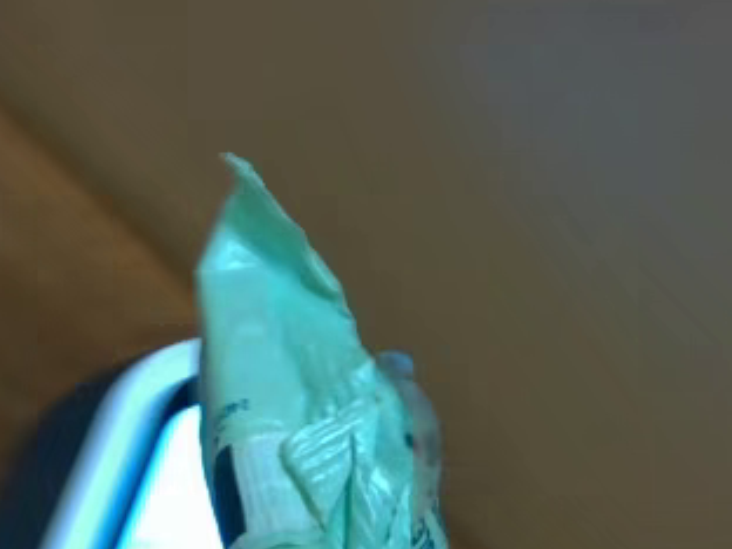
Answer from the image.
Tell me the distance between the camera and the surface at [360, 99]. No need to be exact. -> 21 cm.
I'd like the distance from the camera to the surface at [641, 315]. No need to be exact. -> 24 cm.
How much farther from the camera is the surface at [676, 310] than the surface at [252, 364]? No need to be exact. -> 14 cm.
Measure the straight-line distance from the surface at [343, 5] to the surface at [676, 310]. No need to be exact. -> 13 cm.
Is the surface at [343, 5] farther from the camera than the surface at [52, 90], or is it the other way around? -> The surface at [52, 90].
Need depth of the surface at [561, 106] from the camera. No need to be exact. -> 20 cm.
